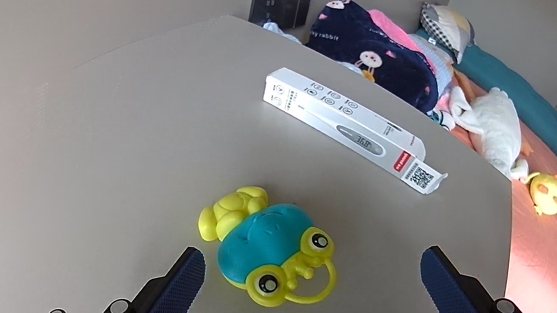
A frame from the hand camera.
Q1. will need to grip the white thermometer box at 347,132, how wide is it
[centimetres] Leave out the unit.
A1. 3.5

